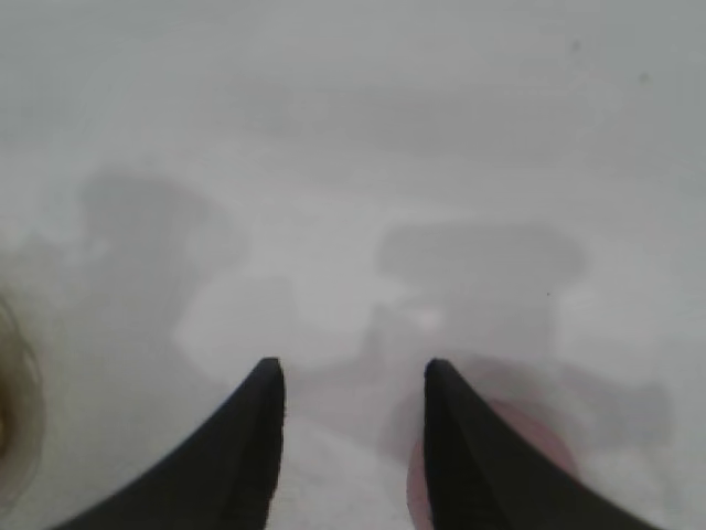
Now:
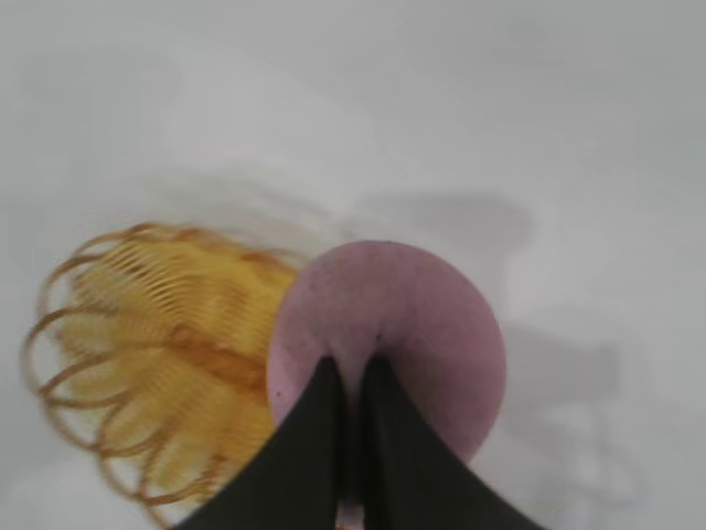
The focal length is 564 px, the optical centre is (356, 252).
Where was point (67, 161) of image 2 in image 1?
out of view
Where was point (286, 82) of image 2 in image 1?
[100, 244]
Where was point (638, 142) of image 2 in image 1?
[417, 219]
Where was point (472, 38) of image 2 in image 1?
[252, 162]
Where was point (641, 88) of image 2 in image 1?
[407, 169]
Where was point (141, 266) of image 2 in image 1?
out of view
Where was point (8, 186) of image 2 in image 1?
out of view
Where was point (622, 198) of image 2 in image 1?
[417, 274]
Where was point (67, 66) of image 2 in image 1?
out of view
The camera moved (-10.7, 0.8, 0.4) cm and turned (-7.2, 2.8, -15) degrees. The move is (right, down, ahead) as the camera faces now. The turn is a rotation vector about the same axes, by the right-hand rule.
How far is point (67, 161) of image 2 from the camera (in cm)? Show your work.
In image 1: out of view, so can't triangulate
Depth ~ 31.1 cm
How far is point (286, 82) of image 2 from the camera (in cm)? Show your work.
In image 1: (100, 244)
Lens distortion: small
With the camera's turn undone = (100, 244) rotated by (7.2, -2.8, 15) degrees = (82, 100)
Shift in x = 82 - 286 = -204 px
Pixels from centre = 82 - 356 = -274 px
Depth = (focal length * move right - pixels from centre * move ahead) / shift = (564 * (-10.7) - (-274) * 0.4) / (-204) = (-6034.8 - (-109.6)) / (-204) = -5925.2 / (-204) = 29.0 cm
